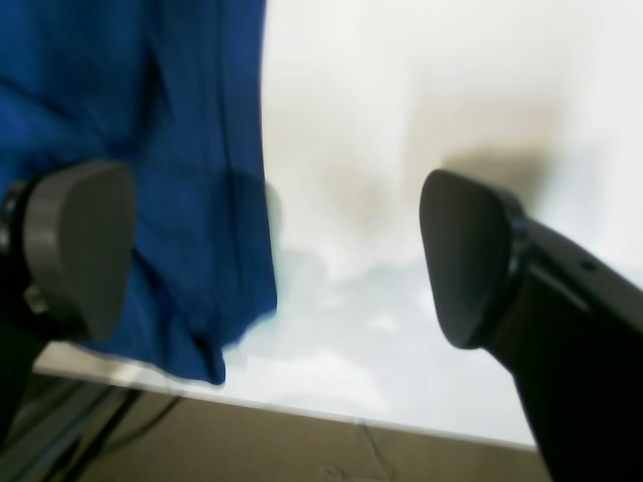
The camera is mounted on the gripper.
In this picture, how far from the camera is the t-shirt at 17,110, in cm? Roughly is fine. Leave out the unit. 17
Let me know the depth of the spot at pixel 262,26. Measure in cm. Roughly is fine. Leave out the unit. 14
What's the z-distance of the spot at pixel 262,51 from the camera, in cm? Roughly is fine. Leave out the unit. 14
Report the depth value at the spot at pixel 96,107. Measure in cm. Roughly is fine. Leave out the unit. 16
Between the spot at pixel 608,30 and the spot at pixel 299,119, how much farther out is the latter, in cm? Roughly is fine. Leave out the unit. 3
